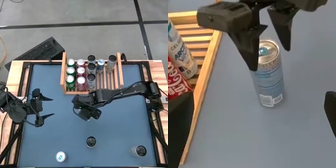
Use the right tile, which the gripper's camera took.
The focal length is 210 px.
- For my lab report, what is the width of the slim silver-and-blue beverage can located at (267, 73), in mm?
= 48
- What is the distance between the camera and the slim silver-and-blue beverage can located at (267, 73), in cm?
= 30.2
